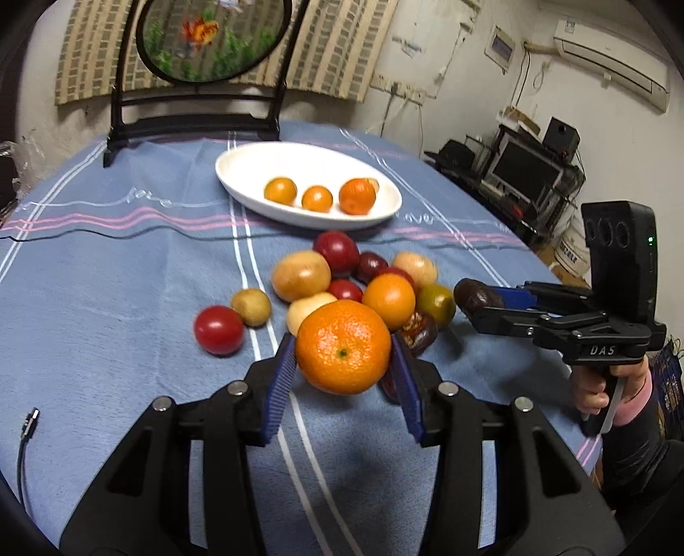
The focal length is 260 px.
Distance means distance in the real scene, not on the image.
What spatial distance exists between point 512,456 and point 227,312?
0.16 m

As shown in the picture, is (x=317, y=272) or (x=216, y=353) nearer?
(x=216, y=353)

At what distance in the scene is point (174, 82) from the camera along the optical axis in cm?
31.6

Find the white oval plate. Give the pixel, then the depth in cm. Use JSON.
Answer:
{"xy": [257, 167], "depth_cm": 35.2}

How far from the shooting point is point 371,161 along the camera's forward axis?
1.703 ft

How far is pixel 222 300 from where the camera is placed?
181 mm

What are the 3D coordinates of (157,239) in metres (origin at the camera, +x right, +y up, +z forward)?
(-0.169, 0.029, 0.197)

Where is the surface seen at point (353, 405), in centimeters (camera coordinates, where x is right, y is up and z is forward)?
(0.7, -8.3, 14.7)

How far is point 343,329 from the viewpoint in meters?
0.11

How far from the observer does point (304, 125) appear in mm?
641

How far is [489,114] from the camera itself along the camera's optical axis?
4.201 ft

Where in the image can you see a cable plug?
(29, 421)

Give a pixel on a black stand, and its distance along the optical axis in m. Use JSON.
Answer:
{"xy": [193, 120], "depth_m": 0.393}

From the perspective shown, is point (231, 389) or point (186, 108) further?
point (186, 108)

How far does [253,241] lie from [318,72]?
0.95 meters

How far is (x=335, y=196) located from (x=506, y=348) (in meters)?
0.29

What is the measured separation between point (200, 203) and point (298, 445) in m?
0.27

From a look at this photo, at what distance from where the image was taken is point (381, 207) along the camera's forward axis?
348 millimetres

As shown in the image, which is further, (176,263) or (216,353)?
(176,263)

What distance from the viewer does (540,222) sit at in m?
1.00
